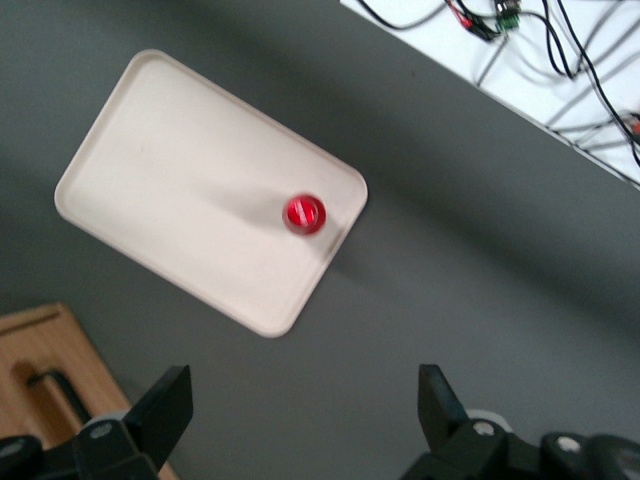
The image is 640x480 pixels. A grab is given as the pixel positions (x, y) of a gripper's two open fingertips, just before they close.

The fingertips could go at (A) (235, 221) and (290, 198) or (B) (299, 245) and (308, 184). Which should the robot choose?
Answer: B

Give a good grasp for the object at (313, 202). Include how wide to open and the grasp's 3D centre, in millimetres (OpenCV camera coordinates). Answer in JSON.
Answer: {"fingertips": [[278, 226], [332, 204]], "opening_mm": 69, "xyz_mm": [-23, -29, 454]}

